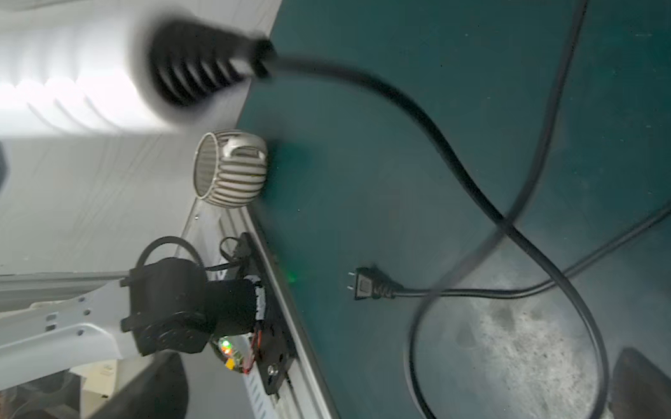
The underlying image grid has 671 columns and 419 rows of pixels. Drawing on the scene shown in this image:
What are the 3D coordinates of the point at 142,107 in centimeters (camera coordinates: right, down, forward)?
(-4.9, -2.6, 11.6)

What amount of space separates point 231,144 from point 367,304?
0.280 m

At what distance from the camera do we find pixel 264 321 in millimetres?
588

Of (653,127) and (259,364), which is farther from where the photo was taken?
(259,364)

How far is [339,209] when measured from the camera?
0.491 metres

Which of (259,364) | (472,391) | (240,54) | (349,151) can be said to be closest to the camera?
(240,54)

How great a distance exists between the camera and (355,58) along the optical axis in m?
0.487

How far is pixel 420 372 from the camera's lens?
37.5 centimetres

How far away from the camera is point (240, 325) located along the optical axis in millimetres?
568

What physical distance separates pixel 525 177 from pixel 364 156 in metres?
0.195

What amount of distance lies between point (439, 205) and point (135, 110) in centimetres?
28.8

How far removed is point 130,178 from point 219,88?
0.728 meters

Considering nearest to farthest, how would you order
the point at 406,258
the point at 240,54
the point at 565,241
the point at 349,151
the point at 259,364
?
the point at 240,54 → the point at 565,241 → the point at 406,258 → the point at 349,151 → the point at 259,364

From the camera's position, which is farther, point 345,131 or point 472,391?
point 345,131

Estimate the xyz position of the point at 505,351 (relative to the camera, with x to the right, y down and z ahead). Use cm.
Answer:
(12.2, 9.2, 30.9)

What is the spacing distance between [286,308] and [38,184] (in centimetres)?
45.4

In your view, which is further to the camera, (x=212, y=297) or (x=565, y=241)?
(x=212, y=297)

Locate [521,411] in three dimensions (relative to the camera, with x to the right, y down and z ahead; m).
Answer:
(0.127, 0.124, 0.298)

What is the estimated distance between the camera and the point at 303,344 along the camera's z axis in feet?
1.714

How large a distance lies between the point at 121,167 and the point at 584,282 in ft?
2.350

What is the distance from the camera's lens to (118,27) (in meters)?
0.116

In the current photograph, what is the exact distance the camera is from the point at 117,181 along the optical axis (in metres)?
0.772

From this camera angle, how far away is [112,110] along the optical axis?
0.398 feet
